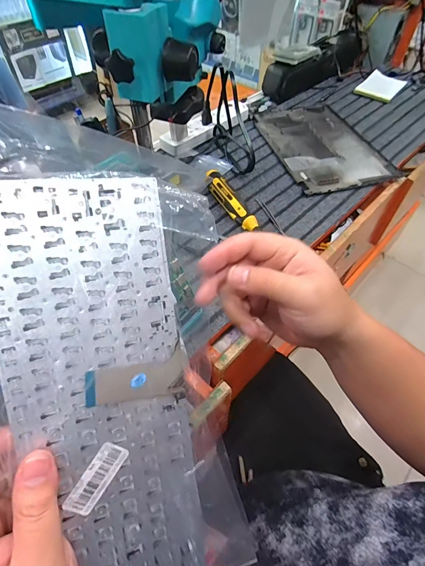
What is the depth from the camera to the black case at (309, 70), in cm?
94.7
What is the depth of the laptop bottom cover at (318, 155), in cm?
75.5
